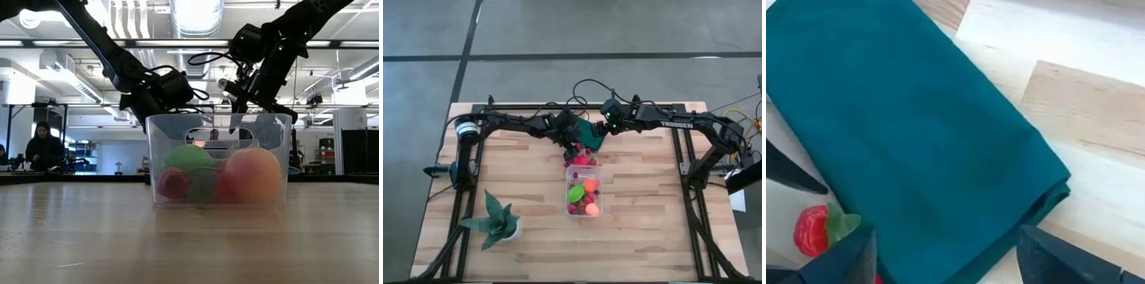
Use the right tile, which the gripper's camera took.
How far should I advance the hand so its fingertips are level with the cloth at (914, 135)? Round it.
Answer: roughly 12cm
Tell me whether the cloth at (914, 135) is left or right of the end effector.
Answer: left
